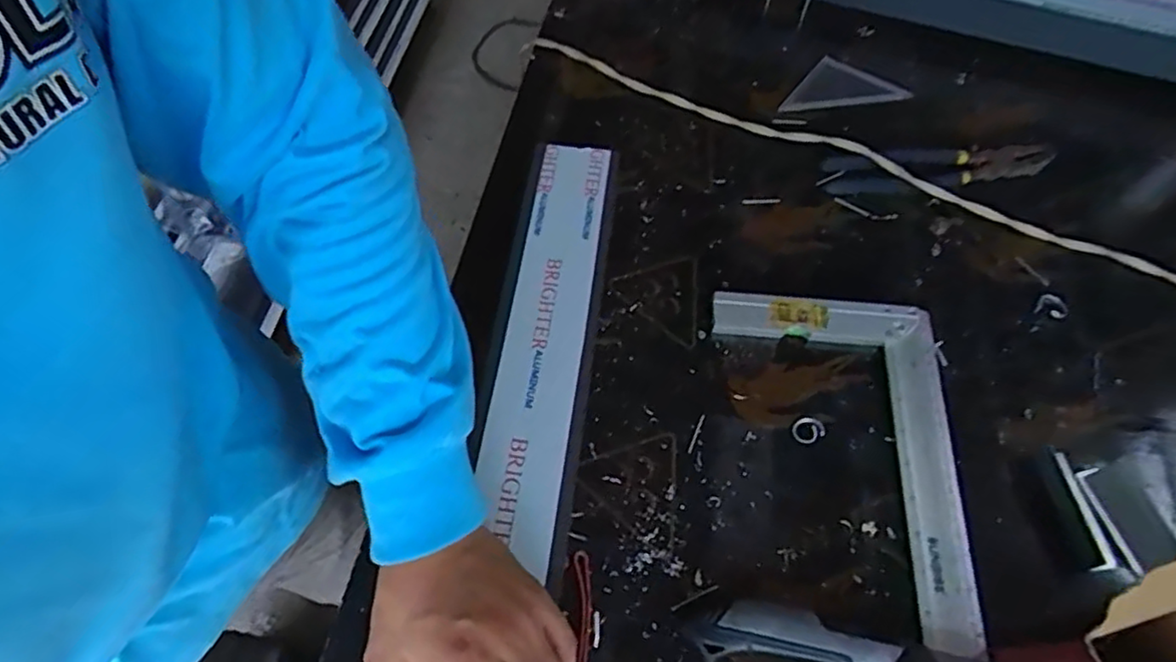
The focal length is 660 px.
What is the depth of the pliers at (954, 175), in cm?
61.3
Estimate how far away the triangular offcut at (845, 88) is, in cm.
68.5
